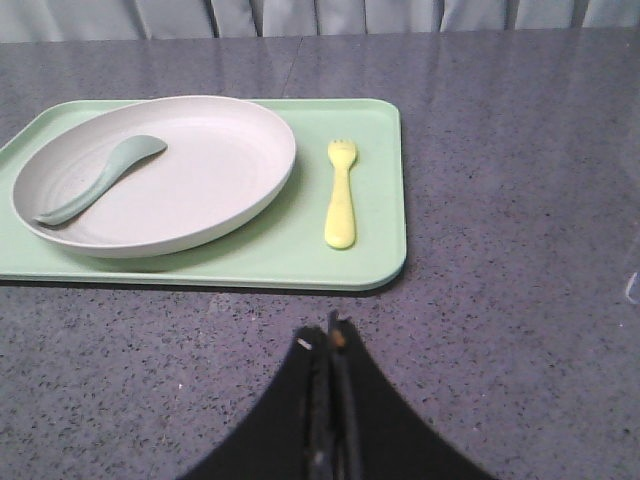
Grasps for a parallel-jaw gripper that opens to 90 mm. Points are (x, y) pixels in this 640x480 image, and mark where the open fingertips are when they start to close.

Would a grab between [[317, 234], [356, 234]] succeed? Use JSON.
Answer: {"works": false, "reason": "off_balance"}

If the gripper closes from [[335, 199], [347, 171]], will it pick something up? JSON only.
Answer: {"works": false, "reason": "too_narrow"}

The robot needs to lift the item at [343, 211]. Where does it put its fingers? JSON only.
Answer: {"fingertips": [[325, 195], [360, 196]]}

